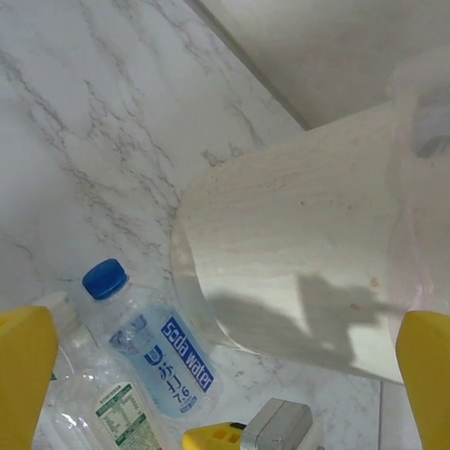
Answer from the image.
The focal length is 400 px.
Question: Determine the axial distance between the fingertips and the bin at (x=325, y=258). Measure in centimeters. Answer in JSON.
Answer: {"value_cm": 15.5}

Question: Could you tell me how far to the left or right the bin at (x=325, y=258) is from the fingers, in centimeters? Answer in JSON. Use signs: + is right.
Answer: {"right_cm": 6.8}

